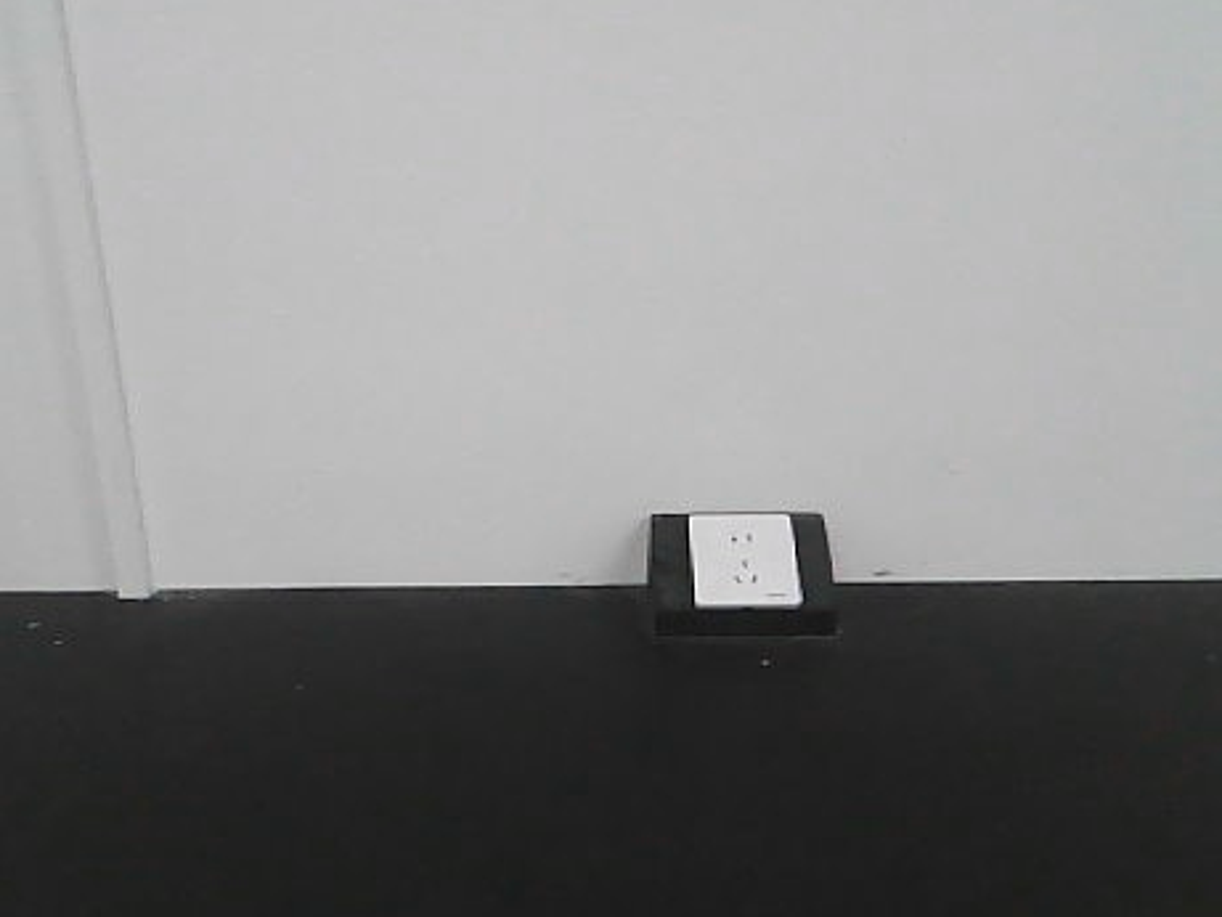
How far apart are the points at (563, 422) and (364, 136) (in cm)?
26.9
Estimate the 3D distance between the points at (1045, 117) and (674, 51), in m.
0.285
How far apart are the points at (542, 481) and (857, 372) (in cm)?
27.2
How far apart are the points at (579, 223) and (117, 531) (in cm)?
46.1
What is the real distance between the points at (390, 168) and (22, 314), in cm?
31.7
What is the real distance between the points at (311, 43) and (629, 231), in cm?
26.7
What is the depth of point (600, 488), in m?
1.090
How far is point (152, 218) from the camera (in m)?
0.991
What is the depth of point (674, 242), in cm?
100.5
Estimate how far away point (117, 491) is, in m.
1.070
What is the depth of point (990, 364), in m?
1.053
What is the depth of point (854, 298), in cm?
102.8
